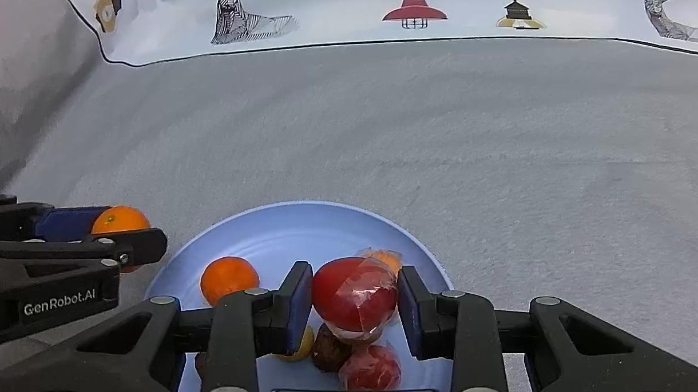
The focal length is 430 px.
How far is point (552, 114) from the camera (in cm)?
36.7
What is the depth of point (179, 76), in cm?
49.1
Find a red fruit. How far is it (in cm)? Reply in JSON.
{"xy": [354, 292], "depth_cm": 13.3}
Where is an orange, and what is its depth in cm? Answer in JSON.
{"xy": [230, 274], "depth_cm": 25.2}
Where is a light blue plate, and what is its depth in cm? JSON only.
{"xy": [274, 235], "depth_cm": 29.4}
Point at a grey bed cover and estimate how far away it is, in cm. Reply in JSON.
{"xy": [643, 186], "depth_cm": 29.6}
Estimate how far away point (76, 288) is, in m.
0.128
